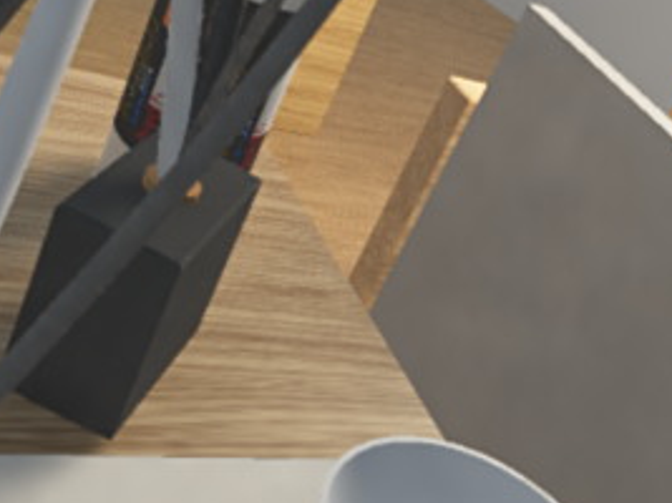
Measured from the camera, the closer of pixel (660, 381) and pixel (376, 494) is pixel (376, 494).
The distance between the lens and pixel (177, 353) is 60 centimeters.
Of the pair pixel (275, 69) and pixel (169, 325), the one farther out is pixel (169, 325).
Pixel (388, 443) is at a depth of 54 centimeters.
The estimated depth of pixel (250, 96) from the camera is 27 centimeters.
